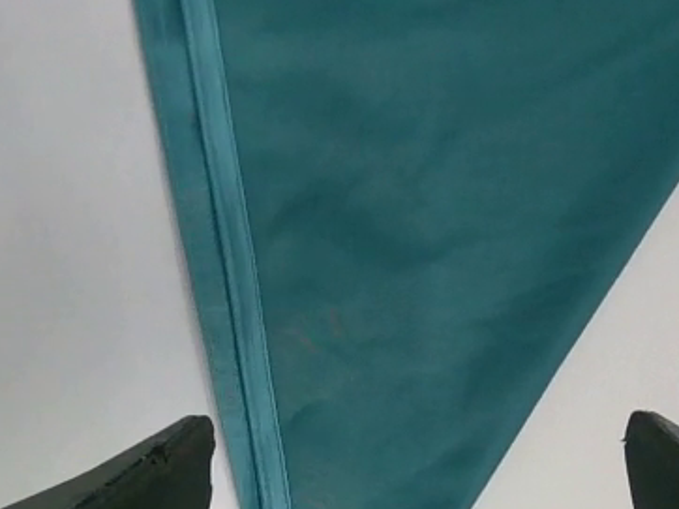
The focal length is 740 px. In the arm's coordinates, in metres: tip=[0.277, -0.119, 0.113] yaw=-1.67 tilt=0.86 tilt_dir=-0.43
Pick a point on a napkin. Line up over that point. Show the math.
Napkin: pixel (439, 168)
Going straight down, the gripper lands at: (315, 374)
Gap right in the picture ~ 0.044 m
Gap up in the picture ~ 0.068 m
Picture right, in the arm's axes = (cos(yaw), sin(yaw)) = (cos(-1.67), sin(-1.67)) = (-0.099, -0.995)
Picture up, in the arm's axes = (-sin(yaw), cos(yaw)) = (0.995, -0.099)
Move = gap right * picture right + gap up * picture up = 0.044 * (-0.099, -0.995) + 0.068 * (0.995, -0.099) = (0.063, -0.051) m
New position = tip + move = (0.277, -0.119) + (0.063, -0.051) = (0.340, -0.170) m
Distance to move = sqrt(0.063**2 + (-0.051)**2) = 0.081 m
Lined up before moving (within 0.02 m)? 0.081 >= 0.02, so no
